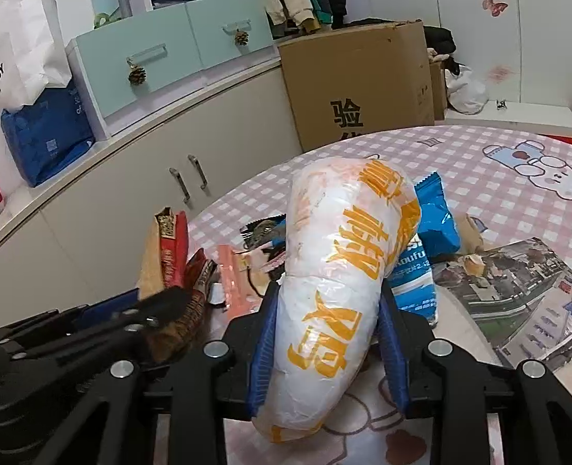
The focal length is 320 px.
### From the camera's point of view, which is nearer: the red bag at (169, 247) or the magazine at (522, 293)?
the magazine

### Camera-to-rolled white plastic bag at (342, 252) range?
10.9 centimeters

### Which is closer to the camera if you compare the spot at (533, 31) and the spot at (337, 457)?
the spot at (337, 457)

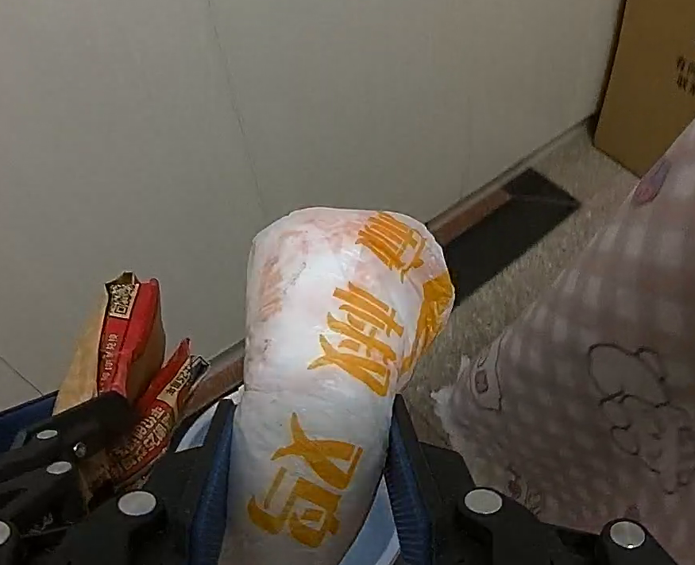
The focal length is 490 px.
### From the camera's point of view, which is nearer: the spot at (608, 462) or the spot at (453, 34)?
the spot at (608, 462)

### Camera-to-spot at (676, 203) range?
14.0 centimeters

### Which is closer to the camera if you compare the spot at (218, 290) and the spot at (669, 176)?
the spot at (669, 176)

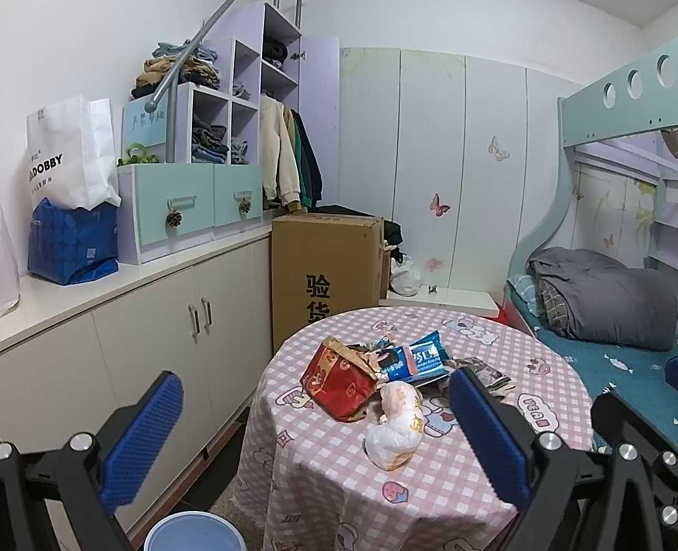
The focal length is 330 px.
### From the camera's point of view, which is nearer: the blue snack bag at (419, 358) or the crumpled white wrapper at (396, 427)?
the crumpled white wrapper

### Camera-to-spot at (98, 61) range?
74.5 centimeters

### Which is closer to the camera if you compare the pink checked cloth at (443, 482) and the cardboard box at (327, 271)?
the pink checked cloth

